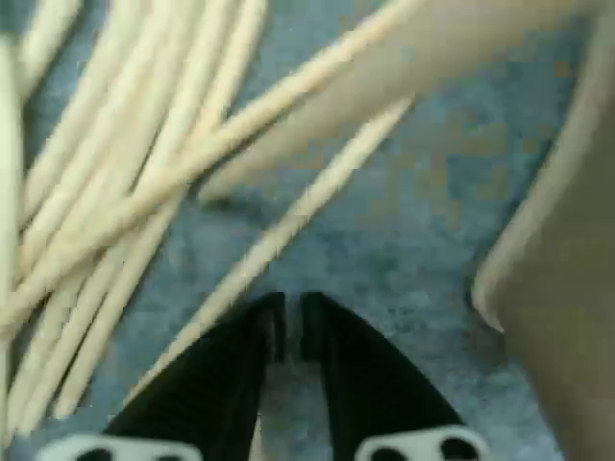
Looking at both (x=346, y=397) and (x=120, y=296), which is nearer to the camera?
(x=346, y=397)

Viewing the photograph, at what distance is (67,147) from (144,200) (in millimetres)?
19

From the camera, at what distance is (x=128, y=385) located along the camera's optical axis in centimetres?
12.8

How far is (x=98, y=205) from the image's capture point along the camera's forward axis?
99 mm

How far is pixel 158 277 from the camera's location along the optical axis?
111 millimetres

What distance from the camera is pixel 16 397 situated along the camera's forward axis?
0.393 feet

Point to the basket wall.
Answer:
[557, 289]

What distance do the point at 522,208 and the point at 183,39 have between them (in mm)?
81

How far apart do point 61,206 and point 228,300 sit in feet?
0.144

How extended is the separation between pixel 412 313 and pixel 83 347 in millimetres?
89

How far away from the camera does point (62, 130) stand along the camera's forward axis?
0.091 meters

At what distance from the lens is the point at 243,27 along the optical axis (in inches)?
3.36

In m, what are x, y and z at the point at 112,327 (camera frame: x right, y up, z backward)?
(-0.054, -0.025, -0.115)

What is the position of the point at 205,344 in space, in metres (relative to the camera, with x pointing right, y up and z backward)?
(-0.026, -0.026, -0.101)

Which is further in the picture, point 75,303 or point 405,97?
point 75,303

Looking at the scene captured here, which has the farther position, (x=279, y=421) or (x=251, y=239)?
(x=279, y=421)

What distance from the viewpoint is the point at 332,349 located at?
10.0cm

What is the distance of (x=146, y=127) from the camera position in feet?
0.300
